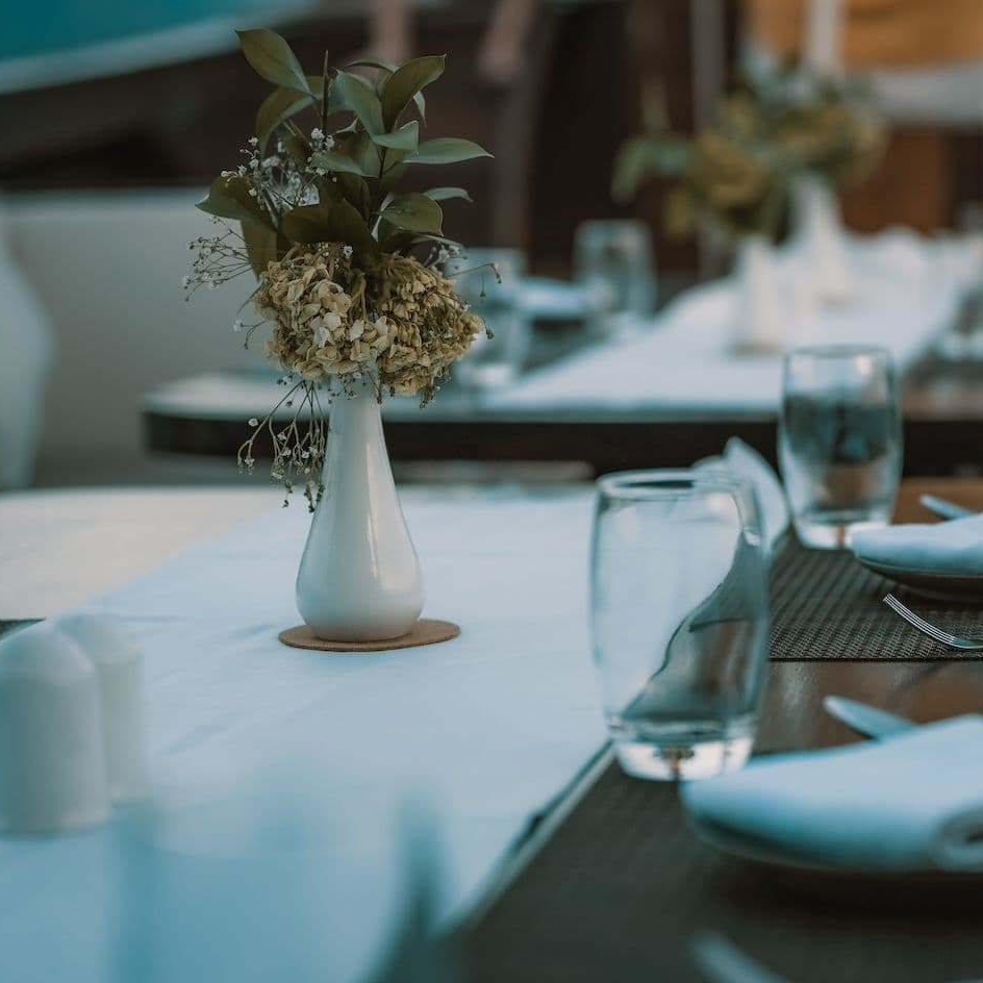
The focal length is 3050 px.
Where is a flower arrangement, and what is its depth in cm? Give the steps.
Pixel: (338, 246)
Endpoints: (310, 508), (338, 68)
Size in the image = √((338 - 310)² + (508 - 68)²) = 441 px
Physical size ≈ 23.3 cm
Depth = focal length × physical size / size in the image = 3050 × 23.3 / 441 = 161.1 cm
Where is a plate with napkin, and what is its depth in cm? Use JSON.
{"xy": [963, 809], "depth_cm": 117.9}
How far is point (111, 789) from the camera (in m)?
1.364
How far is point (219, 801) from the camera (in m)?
1.363
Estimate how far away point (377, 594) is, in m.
1.616
